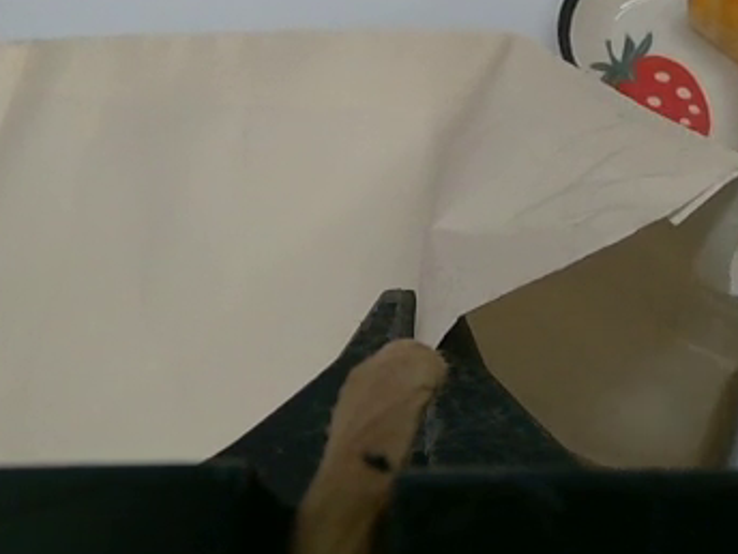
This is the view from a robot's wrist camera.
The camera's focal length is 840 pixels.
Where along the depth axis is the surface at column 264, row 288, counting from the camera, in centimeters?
36.5 cm.
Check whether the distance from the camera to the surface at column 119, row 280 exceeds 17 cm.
Yes.
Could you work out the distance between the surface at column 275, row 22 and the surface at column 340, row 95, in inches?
2.3 in.
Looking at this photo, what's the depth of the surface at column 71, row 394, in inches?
14.7 in.
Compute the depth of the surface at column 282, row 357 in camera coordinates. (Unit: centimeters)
35.6 cm.
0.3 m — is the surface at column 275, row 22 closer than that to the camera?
No.
